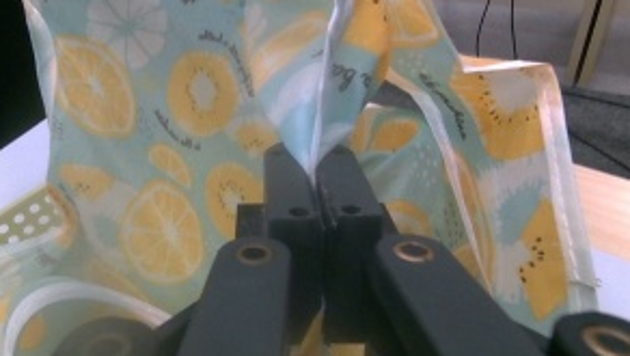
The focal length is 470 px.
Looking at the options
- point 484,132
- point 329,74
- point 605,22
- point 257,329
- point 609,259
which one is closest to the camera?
point 257,329

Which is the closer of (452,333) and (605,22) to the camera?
(452,333)

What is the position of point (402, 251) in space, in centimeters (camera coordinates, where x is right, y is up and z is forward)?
(1.3, -1.1, 7.6)

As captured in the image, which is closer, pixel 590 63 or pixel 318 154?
pixel 318 154

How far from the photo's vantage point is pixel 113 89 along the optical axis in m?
0.193

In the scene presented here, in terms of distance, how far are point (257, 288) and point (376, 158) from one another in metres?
0.125

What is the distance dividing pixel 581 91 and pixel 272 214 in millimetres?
1645

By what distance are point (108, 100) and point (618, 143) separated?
4.758 feet

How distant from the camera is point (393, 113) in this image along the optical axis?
0.599ft

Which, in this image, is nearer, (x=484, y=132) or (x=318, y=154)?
(x=318, y=154)

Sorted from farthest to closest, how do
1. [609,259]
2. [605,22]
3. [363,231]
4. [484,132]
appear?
1. [605,22]
2. [609,259]
3. [484,132]
4. [363,231]

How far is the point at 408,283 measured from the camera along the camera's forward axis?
6.8 centimetres

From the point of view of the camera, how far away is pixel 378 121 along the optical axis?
182 millimetres

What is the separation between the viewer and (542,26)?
1.464 meters

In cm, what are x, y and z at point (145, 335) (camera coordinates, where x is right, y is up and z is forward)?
(-2.2, -2.0, 6.0)

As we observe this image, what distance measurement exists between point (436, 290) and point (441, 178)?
0.121m

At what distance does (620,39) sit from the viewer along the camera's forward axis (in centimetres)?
151.9

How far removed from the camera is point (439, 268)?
71 millimetres

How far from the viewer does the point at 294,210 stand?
0.087 m

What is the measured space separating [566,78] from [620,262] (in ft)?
4.345

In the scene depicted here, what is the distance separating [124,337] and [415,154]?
0.469 feet

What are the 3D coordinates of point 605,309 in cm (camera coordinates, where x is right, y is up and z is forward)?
(20.0, -9.1, 35.5)

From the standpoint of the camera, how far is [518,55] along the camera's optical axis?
5.142 feet
